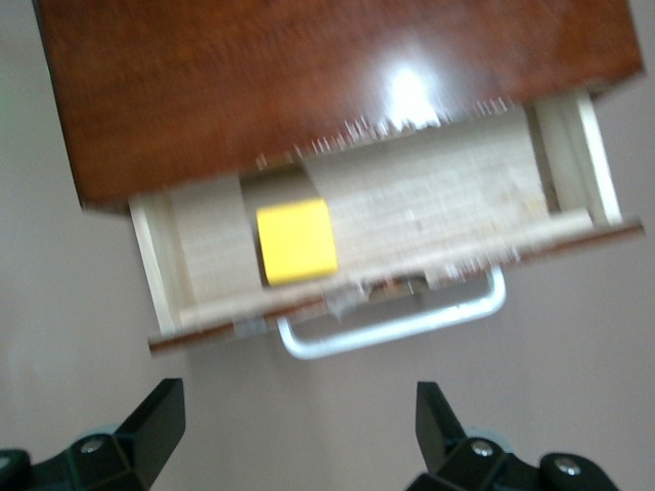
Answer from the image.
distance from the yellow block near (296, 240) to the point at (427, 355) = 21.6 cm
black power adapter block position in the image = can't see any black power adapter block
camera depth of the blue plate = can't see any blue plate
